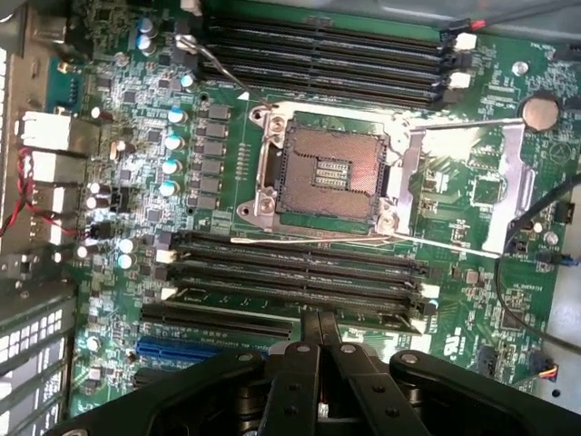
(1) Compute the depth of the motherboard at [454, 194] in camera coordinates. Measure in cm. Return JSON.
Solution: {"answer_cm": 20.9}
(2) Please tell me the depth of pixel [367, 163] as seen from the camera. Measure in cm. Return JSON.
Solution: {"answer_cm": 20.6}
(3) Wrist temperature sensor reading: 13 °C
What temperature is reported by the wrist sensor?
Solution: 13 °C
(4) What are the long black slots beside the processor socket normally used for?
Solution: They are normally used for installing memory modules in a computer.
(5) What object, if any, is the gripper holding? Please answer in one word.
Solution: Nothing
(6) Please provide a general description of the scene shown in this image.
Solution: A green circuit board is mounted inside a metal enclosure, with long black slots, small electronic components and several cables visible. A metal frame with an open lever mechanism is situated in the upper middle part of the board. Black mechanical jaws extend into view from the bottom edge.
